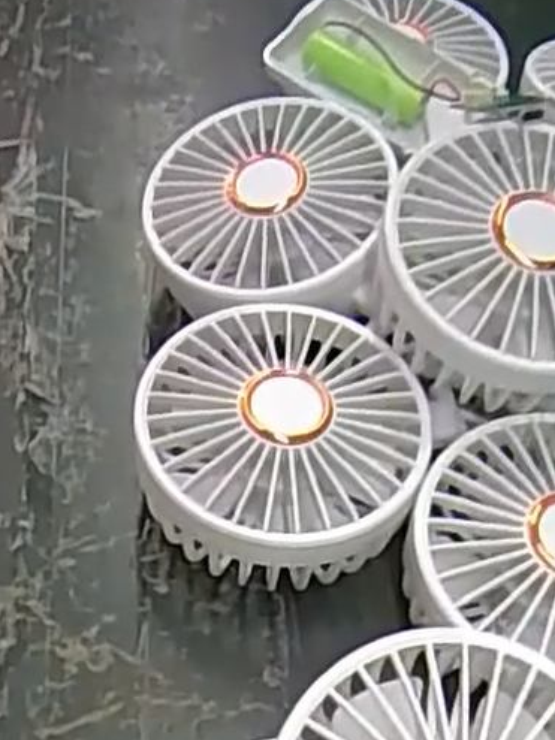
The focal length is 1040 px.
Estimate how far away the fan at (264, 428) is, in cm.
32.2
